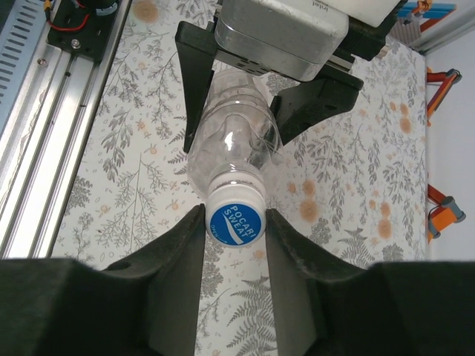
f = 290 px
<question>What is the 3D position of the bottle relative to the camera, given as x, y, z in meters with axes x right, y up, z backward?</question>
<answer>(-0.002, 0.011, -0.165)</answer>
